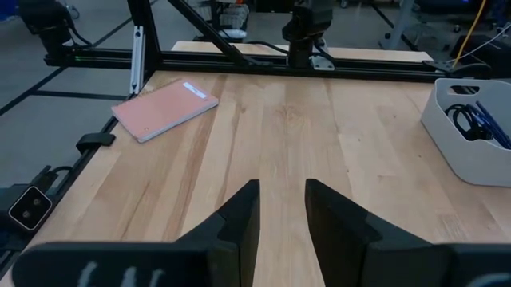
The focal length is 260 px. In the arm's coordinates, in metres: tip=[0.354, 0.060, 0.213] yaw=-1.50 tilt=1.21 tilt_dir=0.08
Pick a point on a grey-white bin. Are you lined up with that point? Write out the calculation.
Grey-white bin: at (477, 159)
Spot straight below the gripper: below the picture
Offset right in the picture ~ 0.295 m
Offset up in the picture ~ 0.189 m
Picture right, in the arm's axes = (cos(yaw), sin(yaw)) = (cos(-1.50), sin(-1.50)) = (0.071, -0.997)
Picture up, in the arm's axes = (-sin(yaw), cos(yaw)) = (0.997, 0.071)
Move = offset right * picture right + offset up * picture up = 0.295 * (0.071, -0.997) + 0.189 * (0.997, 0.071) = (0.209, -0.281) m
Target = tip + move = (0.354, 0.060) + (0.209, -0.281) = (0.563, -0.221) m
Length of the move = sqrt(0.209**2 + (-0.281)**2) = 0.350 m
Lined up (within 0.02 m)? 0.350 >= 0.02, so no
